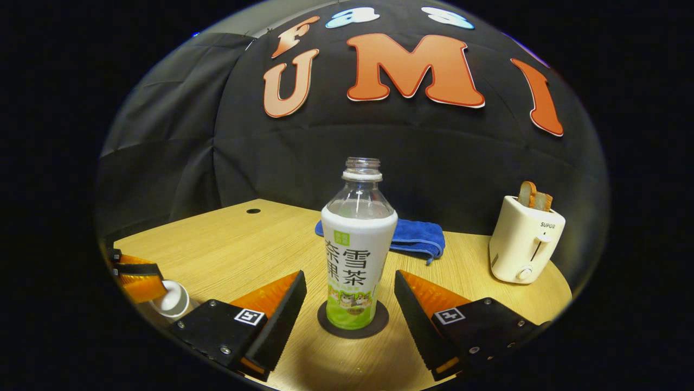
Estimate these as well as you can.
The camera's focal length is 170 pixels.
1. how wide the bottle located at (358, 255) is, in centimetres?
approx. 4.9cm
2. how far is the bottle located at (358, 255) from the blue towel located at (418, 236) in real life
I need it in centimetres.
approx. 27.9cm
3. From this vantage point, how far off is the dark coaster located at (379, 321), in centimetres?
approx. 17.6cm
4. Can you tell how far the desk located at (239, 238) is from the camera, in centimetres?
approx. 39.6cm
